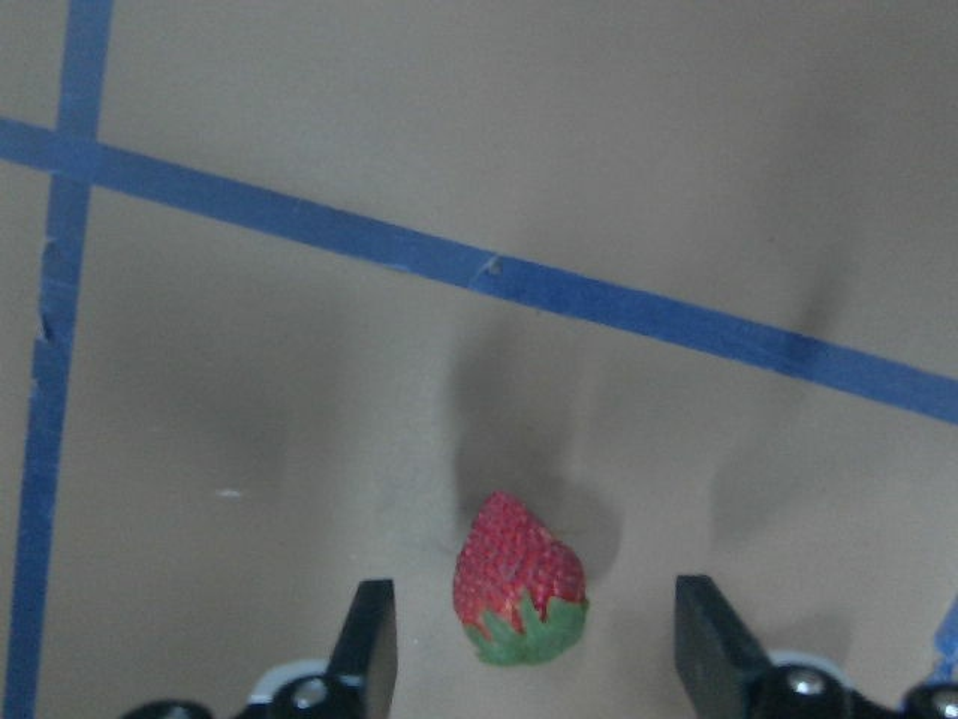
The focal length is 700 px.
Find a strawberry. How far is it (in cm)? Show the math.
Pixel: (520, 602)
Edge pixels: (464, 545), (570, 645)
Span in the image = sqrt((570 - 464)**2 + (645 - 545)**2) = 146 px
Physical span ~ 3.2 cm
Distance from the camera = focal length * physical span / span in the image = 700 * 3.2 / 146 = 15.3 cm
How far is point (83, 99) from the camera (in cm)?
15.7
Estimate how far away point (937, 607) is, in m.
0.17
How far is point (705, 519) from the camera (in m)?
0.17
